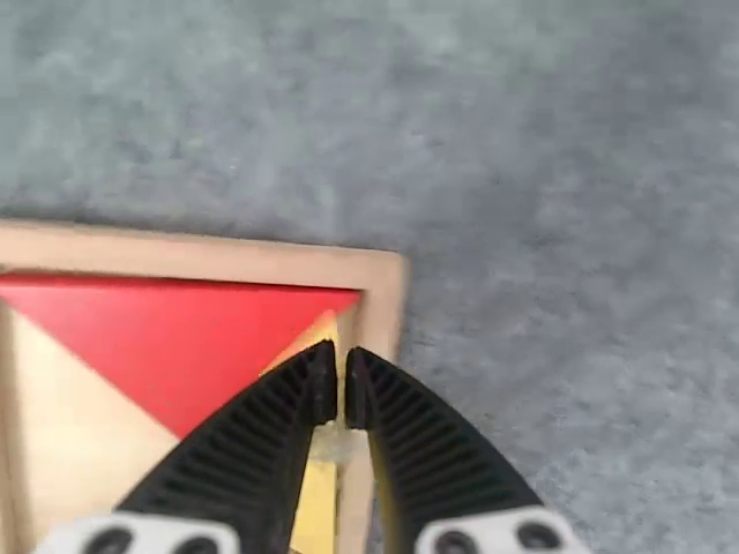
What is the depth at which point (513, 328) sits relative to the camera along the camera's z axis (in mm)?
178

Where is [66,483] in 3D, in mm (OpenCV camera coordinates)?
(-93, 66, 164)

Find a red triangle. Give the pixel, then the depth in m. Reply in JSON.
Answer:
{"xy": [173, 335], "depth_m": 0.147}

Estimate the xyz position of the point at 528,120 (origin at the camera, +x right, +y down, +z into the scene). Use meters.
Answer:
(0.049, -0.045, 0.157)

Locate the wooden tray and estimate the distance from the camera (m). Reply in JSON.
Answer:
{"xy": [208, 248], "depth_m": 0.145}

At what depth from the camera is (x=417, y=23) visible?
14.5 centimetres

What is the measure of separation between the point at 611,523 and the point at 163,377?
181 millimetres

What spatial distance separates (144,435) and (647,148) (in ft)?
0.594

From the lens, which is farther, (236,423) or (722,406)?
(722,406)

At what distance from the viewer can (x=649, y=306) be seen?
0.183 metres

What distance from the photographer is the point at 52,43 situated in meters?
0.132

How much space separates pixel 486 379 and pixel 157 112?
13.3cm

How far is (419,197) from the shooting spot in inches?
6.28

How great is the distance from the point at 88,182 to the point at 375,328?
91 mm

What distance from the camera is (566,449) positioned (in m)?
0.197

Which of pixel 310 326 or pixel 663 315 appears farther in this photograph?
pixel 663 315

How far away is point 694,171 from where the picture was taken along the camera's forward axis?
0.170m

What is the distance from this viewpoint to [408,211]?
0.160 metres

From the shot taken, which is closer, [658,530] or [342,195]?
[342,195]
